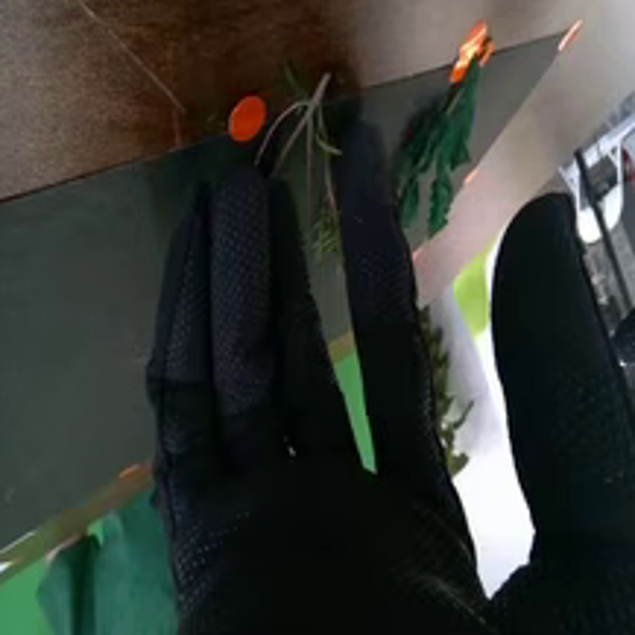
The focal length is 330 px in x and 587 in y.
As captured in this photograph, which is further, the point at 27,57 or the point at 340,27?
the point at 340,27

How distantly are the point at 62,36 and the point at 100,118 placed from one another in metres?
0.017

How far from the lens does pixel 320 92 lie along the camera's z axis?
0.117 m

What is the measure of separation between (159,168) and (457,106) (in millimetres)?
142

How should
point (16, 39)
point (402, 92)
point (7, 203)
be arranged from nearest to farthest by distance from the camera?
point (16, 39)
point (7, 203)
point (402, 92)

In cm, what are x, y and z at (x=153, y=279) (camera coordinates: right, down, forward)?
(-7.2, -0.9, 14.7)

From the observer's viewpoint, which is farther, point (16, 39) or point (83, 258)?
point (83, 258)

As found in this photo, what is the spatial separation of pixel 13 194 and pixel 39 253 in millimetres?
20

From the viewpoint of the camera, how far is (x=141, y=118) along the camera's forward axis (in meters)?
0.095

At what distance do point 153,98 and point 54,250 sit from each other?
52mm

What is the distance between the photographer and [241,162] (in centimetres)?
12.0

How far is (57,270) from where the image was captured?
0.389 feet

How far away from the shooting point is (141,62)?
0.085 meters

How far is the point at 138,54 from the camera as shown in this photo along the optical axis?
0.274 ft

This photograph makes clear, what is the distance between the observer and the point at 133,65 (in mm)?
85

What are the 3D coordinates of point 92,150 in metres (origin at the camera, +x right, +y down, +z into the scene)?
(-0.065, -0.027, 0.095)

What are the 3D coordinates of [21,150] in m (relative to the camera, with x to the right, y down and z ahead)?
(-0.076, -0.024, 0.086)

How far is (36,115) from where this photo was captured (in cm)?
8.2

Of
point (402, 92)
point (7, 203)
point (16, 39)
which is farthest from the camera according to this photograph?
point (402, 92)

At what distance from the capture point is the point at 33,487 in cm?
24.3

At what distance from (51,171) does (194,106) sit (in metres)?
0.040
